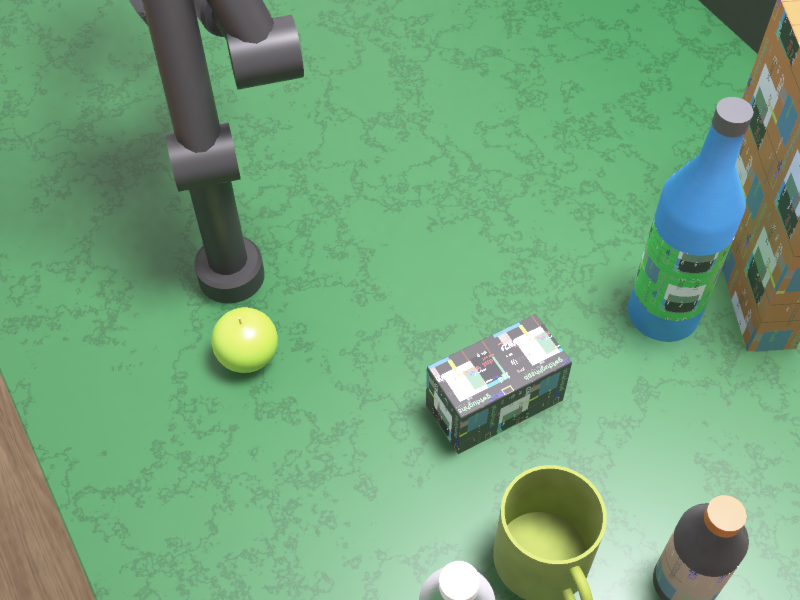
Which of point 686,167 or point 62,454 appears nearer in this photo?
point 686,167

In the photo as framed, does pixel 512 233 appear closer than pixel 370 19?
Yes

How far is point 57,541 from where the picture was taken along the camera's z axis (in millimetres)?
1667

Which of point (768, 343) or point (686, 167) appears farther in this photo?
point (768, 343)

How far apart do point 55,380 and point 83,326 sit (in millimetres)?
68

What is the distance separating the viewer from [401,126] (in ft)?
4.23

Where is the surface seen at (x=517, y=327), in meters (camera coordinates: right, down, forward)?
(0.114, 0.027, 1.036)

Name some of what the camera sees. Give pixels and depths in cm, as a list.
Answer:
- bottle [702, 551]: 86.2 cm

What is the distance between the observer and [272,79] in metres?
0.93

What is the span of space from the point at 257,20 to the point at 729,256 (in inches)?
22.10

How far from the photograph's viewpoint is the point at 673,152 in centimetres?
126.4

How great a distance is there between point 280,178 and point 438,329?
0.905 feet

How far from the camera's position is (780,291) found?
1.02 m

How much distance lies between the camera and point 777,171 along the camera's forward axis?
997mm

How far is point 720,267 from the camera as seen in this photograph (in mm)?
1029

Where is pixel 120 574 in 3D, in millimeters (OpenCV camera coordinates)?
(-255, 251, 979)

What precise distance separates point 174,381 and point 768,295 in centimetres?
59.6

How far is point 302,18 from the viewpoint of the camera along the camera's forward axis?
1.40 m
